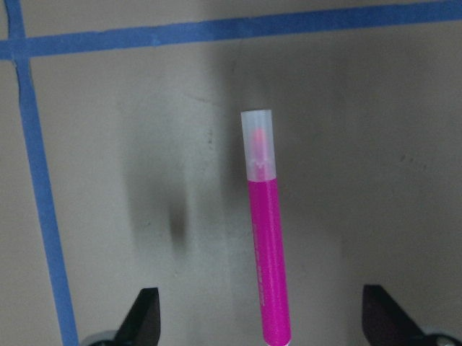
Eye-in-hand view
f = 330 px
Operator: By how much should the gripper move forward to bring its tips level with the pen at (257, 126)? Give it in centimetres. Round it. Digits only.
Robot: 2
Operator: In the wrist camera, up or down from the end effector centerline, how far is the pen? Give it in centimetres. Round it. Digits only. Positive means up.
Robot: 8
